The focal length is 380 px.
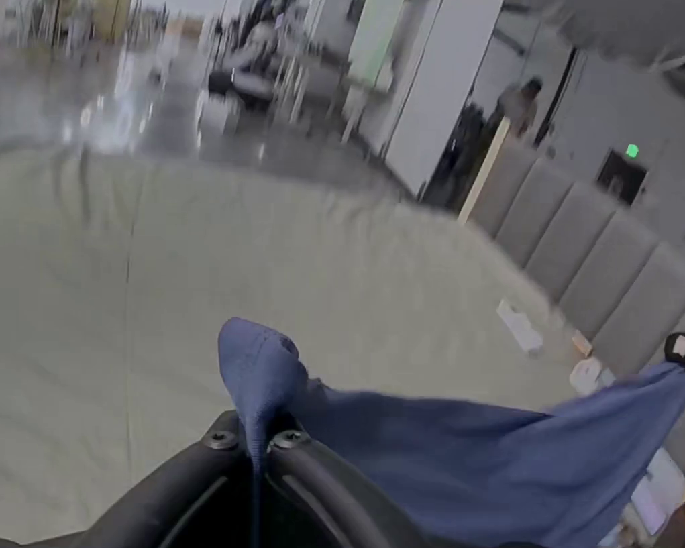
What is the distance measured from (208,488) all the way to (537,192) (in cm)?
123.8

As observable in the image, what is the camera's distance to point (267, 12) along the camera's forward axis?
3.357m

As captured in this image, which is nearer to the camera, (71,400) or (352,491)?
(352,491)

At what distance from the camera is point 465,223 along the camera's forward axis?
1.348 m

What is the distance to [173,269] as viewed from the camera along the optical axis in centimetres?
55.9

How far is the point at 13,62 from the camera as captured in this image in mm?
3076

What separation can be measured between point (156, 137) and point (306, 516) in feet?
9.298

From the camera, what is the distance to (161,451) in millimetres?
331

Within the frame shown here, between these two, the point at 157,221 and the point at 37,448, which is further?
the point at 157,221

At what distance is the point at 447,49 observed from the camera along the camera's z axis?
282.8 centimetres

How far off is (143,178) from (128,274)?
1.180 ft

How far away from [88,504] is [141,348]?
0.209 meters

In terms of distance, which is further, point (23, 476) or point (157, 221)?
point (157, 221)

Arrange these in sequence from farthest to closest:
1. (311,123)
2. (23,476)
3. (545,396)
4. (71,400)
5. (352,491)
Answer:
1. (311,123)
2. (545,396)
3. (71,400)
4. (23,476)
5. (352,491)

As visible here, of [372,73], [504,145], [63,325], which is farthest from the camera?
[372,73]

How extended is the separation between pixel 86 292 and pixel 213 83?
12.136ft

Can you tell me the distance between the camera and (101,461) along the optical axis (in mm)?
289

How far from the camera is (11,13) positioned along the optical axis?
333.2 cm

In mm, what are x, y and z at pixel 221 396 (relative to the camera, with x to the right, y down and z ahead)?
(-137, 146, 418)

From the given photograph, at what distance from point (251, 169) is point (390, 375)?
2141mm

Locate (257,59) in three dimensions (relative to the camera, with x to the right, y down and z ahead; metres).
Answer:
(-0.805, -2.271, 3.544)

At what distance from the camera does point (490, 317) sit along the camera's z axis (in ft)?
2.774

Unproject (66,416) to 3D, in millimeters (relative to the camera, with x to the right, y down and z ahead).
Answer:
(-272, 155, 303)
